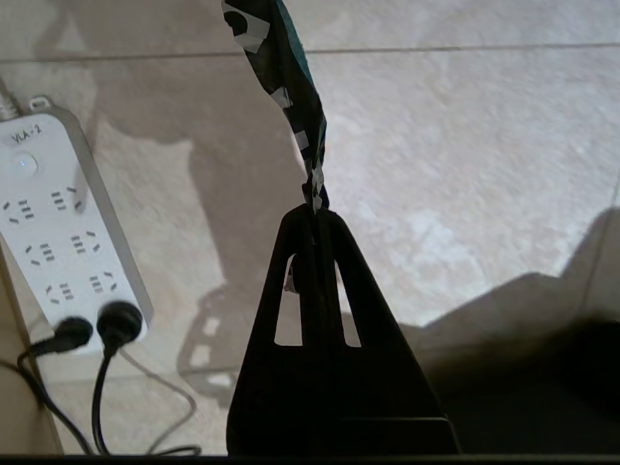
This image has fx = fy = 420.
- lens-to-spot at pixel x=239, y=312 distance: 42.4 cm
- the white power strip at x=50, y=227 range from camera: 31.4 cm
- the spot at pixel x=456, y=156 camera distance: 40.4 cm
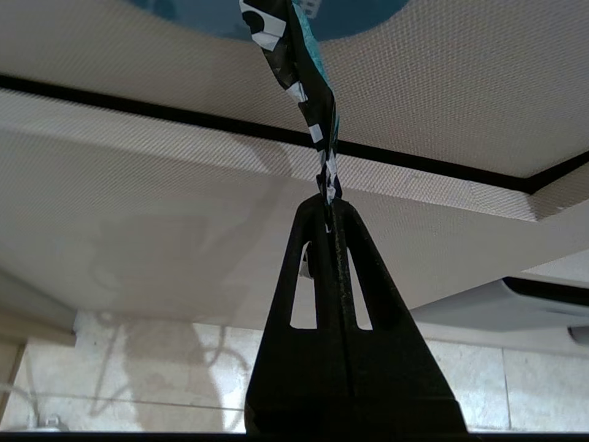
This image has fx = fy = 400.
- lens-to-spot at pixel x=148, y=215 distance: 21.1 cm
- the spot at pixel x=77, y=331 range from camera: 59.2 cm
- the built-in trash bin at x=450, y=92 camera distance: 12.5 cm
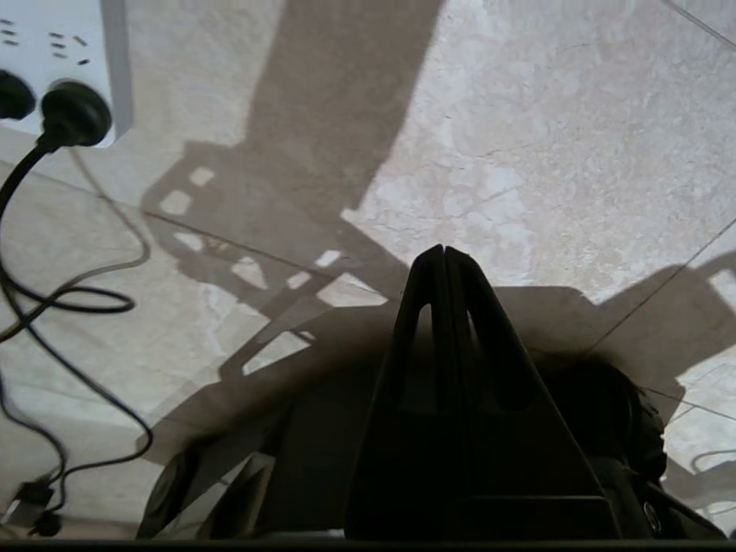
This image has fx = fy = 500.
- lens-to-white power strip at x=40, y=47 distance: 31.4 cm
- the spot at pixel x=27, y=87 range from camera: 33.4 cm
- the spot at pixel x=435, y=41 camera distance: 33.0 cm
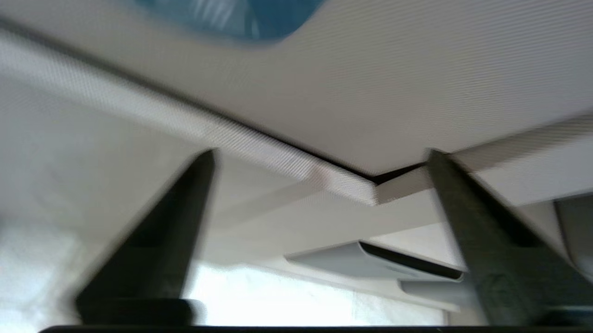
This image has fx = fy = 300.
- lens-to-spot at pixel x=243, y=296 distance: 65.2 cm
- the spot at pixel x=420, y=299 range from camera: 82.8 cm
- the spot at pixel x=47, y=299 camera distance: 50.1 cm
